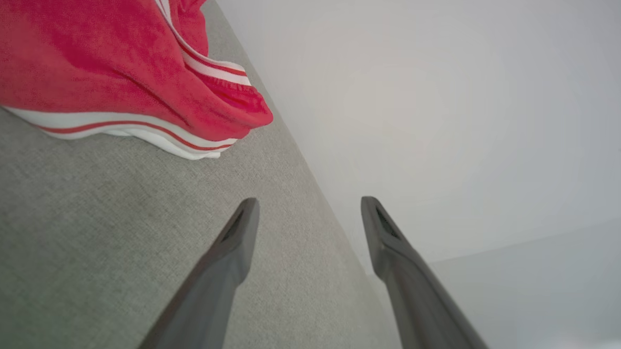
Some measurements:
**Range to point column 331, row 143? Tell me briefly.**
I'd estimate 65.2 cm.

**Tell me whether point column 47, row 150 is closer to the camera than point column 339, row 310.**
Yep

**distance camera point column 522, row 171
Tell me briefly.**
Its depth is about 61.7 cm.

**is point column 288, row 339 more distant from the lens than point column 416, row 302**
Yep

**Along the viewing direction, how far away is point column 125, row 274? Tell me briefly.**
Looks like 14.1 cm.

